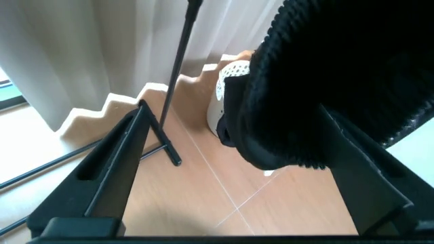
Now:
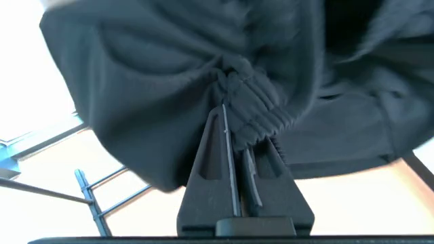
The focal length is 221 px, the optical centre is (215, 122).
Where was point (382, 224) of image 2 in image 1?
[336, 225]
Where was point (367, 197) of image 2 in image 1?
[323, 198]
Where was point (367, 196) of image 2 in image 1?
[323, 197]
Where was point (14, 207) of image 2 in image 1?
out of view
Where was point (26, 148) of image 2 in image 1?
out of view
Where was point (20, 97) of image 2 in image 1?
out of view
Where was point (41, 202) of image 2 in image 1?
out of view
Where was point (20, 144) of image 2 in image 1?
out of view
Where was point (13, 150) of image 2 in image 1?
out of view
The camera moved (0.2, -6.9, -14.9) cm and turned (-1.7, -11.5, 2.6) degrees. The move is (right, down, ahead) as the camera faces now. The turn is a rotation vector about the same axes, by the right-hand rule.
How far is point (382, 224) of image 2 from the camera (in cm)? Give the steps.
Same point in image 1: (336, 225)
Lens distortion: small
Corrected for the turn = (336, 225) rotated by (1.7, 11.5, -2.6) degrees = (405, 224)
Disparity in x = 405 − 382 = 23 px
Pixels from centre = 405 − 215 = 190 px
Depth = (focal length × move right − pixels from centre × move ahead) ÷ disparity = (221 × 0.2 − 190 × (-14.9)) ÷ 23 = (44.2 − (-2831)) ÷ 23 = 2875.2 ÷ 23 = 125.0 cm
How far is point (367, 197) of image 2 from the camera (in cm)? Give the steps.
Same point in image 1: (323, 198)
Lens distortion: small
Corrected for the turn = (323, 198) rotated by (1.7, 11.5, -2.6) degrees = (387, 194)
Disparity in x = 387 − 367 = 20 px
Pixels from centre = 387 − 215 = 172 px
Depth = (focal length × move right − pixels from centre × move ahead) ÷ disparity = (221 × 0.2 − 172 × (-14.9)) ÷ 20 = (44.2 − (-2562.8)) ÷ 20 = 2607 ÷ 20 = 130.3 cm
